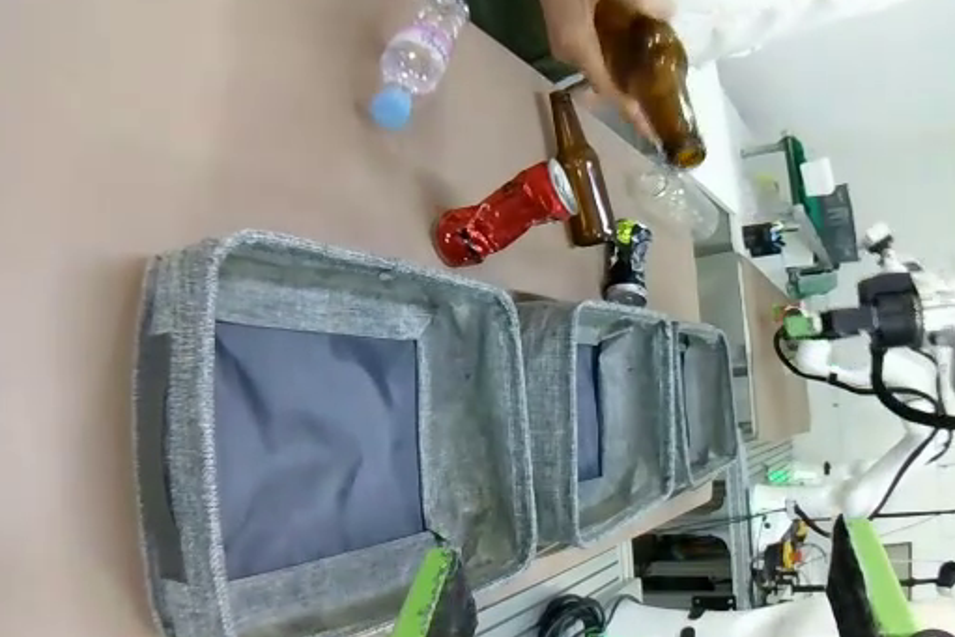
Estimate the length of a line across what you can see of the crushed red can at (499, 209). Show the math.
Physical span ~ 4.5 cm
Edge pixels: (491, 192), (514, 239)
Apparent span = sqrt((514 - 491)**2 + (239 - 192)**2) = 52 px
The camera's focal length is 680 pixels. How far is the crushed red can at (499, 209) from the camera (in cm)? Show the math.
Distance = focal length * physical span / apparent span = 680 * 4.5 / 52 = 58.8 cm
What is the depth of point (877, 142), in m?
3.128
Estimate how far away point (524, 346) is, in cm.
57.8
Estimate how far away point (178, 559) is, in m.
0.310
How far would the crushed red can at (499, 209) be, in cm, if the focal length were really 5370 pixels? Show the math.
Distance = focal length * physical span / apparent span = 5370 * 4.5 / 52 = 464.7 cm
